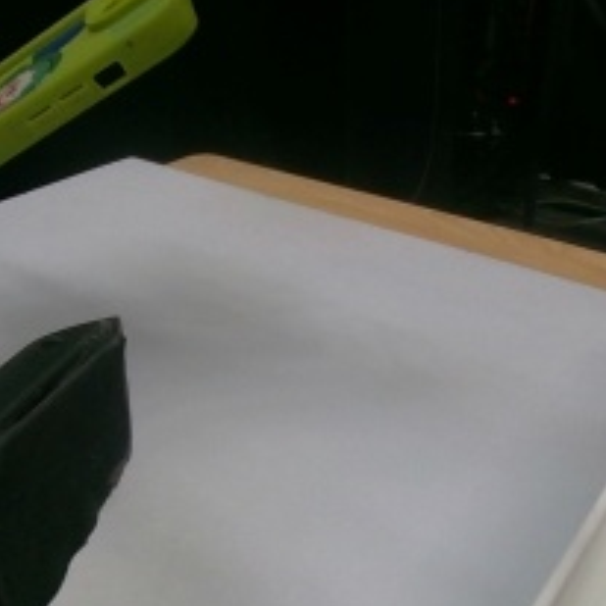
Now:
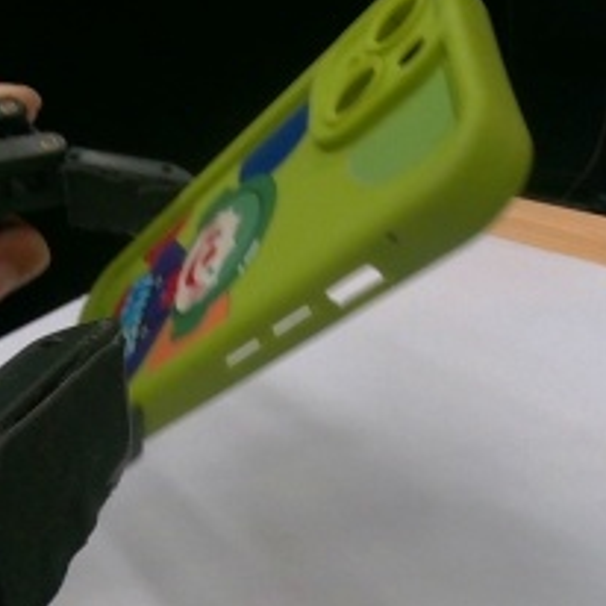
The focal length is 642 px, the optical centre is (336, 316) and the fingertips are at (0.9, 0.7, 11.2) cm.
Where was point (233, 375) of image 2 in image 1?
[34, 128]
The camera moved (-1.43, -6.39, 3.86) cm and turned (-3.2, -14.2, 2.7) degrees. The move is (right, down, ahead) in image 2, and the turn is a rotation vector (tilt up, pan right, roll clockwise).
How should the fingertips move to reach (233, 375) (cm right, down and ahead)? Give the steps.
In image 1: (34, 128)
Lens distortion: small
Without the rotation = (34, 128) rotated by (3.2, 14.2, -2.7) degrees = (199, 115)
Disparity in y = 115 - 375 = -260 px
Pixels from centre = 115 - 316 = -201 px
Depth = (focal length × move down - pixels from centre × move ahead) / disparity = (642 × (-6.39) - (-201) × 3.86) / (-260) = (-4102.38 - (-775.86)) / (-260) = -3326.52 / (-260) = 12.8 cm
Right of the camera = (x - centre x) × depth / focal length = (233 - 336) × 12.8 / 642 = -2.1 cm
Down from the camera = (y - centre y) × depth / focal length = (375 - 316) × 12.8 / 642 = 1.2 cm
From the fingertips = (right, down, depth) - fingertips = (-2.1, 1.2, 12.8) - (0.9, 0.7, 11.2) = (-3.0, 0.5, 1.6) cm
Would the fingertips close on that exact spot? maybe
